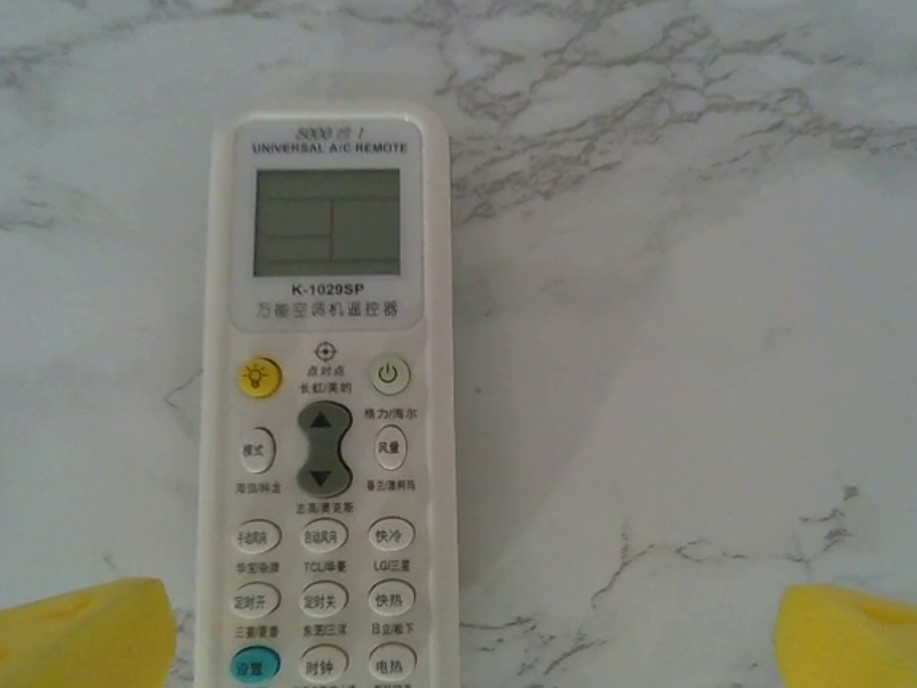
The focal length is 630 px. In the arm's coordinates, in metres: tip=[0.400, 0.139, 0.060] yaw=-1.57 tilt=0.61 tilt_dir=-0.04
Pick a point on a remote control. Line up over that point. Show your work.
Remote control: at (328, 629)
Spot straight below the gripper: (470, 571)
Error right in the image: about -0.026 m
Error up in the image: about -0.007 m
Image right, in the arm's axes = (cos(yaw), sin(yaw)) = (cos(-1.57), sin(-1.57)) = (0.001, -1.000)
Image up, in the arm's axes = (-sin(yaw), cos(yaw)) = (1.000, 0.001)
Move = error right * image right + error up * image up = -0.026 * (0.001, -1.000) + (-0.007) * (1.000, 0.001) = (-0.007, 0.026) m
Goal = tip + move = (0.400, 0.139) + (-0.007, 0.026) = (0.393, 0.165) m
Length of the move = sqrt((-0.007)^2 + 0.026^2) = 0.027 m
Lined up before moving (within 0.02 m)? 0.027 >= 0.02, so no
